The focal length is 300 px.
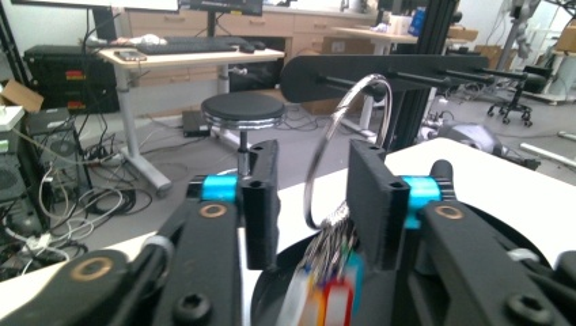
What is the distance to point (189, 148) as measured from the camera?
1.861 metres

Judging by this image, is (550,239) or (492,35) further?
(492,35)

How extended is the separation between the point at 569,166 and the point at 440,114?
98.7 cm

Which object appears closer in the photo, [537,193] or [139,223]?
[537,193]

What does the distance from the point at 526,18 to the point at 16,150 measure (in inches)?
176.30

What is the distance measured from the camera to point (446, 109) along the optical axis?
3002 mm

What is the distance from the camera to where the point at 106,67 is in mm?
2099

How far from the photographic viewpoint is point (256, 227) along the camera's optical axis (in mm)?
88

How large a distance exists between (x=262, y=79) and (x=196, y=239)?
2.786 meters

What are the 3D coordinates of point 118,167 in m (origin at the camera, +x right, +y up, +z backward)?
(-0.927, -0.027, -1.607)

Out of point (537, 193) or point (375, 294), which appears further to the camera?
point (537, 193)

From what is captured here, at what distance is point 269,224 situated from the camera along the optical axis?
8.8cm

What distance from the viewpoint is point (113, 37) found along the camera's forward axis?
1339mm

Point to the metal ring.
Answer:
(340,146)

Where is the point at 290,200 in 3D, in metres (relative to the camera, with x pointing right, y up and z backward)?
(0.002, -0.051, -0.400)

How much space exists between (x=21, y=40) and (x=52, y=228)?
1.808 metres

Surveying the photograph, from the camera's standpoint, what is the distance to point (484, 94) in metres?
3.344

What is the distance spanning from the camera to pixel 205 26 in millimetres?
2079

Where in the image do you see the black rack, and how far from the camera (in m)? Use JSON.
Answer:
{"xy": [379, 67], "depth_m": 0.186}
